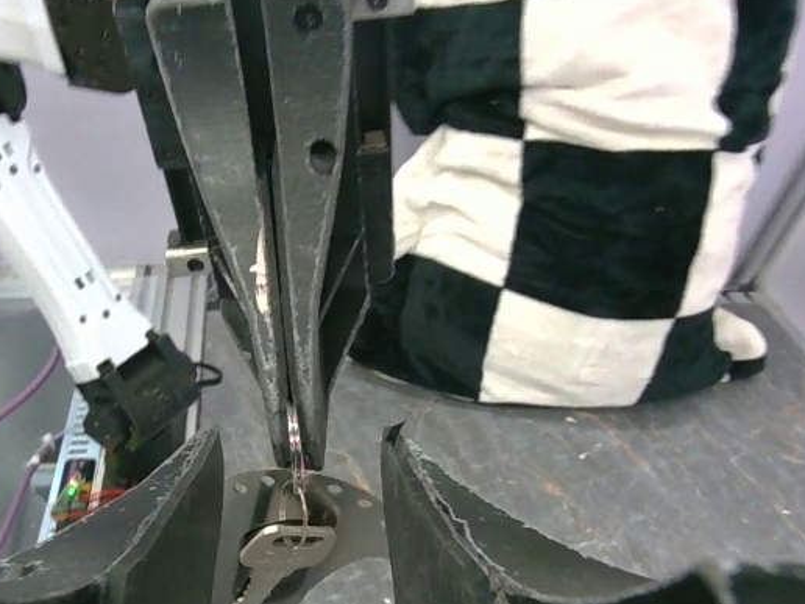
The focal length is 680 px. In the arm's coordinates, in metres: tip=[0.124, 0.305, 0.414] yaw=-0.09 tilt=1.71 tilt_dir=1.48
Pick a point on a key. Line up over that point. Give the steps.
Key: at (286, 548)
Spot straight below the gripper: (295, 534)
Error right in the picture ≈ -0.003 m
Error up in the picture ≈ 0.001 m
Picture right, in the arm's axes = (cos(yaw), sin(yaw)) = (cos(-0.09), sin(-0.09)) = (0.996, -0.090)
Picture up, in the arm's axes = (-sin(yaw), cos(yaw)) = (0.090, 0.996)
Move = error right × picture right + error up × picture up = -0.003 × (0.996, -0.090) + 0.001 × (0.090, 0.996) = (-0.003, 0.001) m
New position = tip + move = (0.124, 0.305) + (-0.003, 0.001) = (0.121, 0.306) m
Length of the move = √((-0.003)² + 0.001²) = 0.003 m
Lined up before moving (within 0.02 m)? 0.003 < 0.02, so yes
